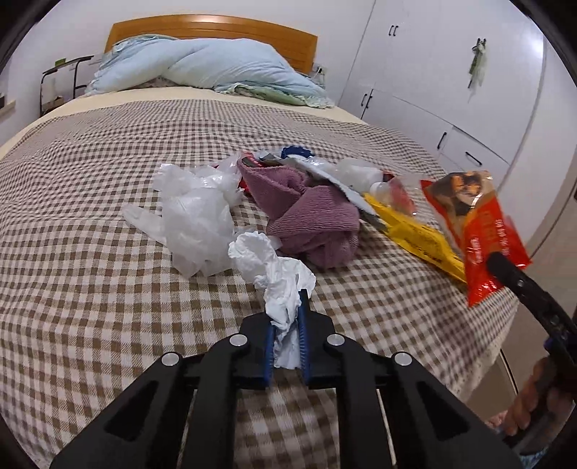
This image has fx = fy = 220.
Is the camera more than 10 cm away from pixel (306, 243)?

yes

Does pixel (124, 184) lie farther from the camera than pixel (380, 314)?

yes

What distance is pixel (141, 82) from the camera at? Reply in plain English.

The camera sees pixel (141, 82) at a depth of 79.0 cm.

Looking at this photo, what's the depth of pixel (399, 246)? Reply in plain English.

The depth of pixel (399, 246) is 24.7 cm.

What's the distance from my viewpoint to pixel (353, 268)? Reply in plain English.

Pixel (353, 268) has a depth from the camera of 19.3 cm.

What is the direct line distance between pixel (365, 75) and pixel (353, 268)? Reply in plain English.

The estimated distance from pixel (353, 268) to pixel (365, 75) is 206.2 cm.

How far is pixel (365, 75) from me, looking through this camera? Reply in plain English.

Pixel (365, 75) appears at a camera distance of 145.2 cm.

